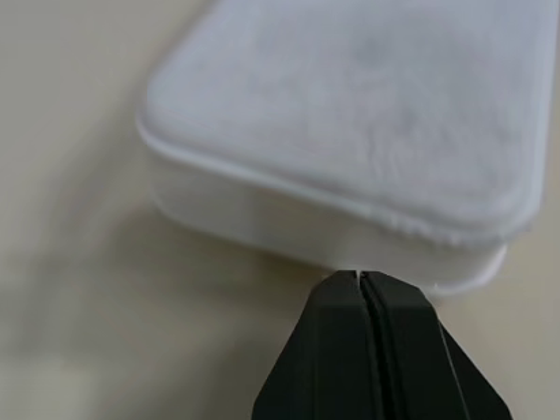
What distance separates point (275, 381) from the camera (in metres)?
0.07

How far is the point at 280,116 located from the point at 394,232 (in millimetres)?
30

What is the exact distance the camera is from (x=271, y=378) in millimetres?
69

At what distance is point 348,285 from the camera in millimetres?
82

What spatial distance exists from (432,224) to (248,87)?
4.4cm

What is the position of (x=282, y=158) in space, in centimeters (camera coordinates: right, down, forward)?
(0.1, -0.9, 9.6)

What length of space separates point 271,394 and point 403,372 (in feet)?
0.05

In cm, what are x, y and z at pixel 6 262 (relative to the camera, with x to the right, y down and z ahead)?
(-6.4, 1.3, 13.0)

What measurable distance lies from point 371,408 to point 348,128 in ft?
0.18

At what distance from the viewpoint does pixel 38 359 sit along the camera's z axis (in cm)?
11.7

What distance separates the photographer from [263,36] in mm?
116

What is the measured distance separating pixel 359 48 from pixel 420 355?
71mm

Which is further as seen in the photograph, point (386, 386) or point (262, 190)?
point (262, 190)

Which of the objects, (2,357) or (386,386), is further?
(2,357)

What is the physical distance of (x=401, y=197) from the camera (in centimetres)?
9.2

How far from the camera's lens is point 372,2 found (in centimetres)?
12.4

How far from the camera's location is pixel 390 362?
0.06m

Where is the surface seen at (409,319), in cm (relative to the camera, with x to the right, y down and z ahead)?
(1.7, 1.5, 7.0)

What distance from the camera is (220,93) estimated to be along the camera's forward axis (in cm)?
10.5
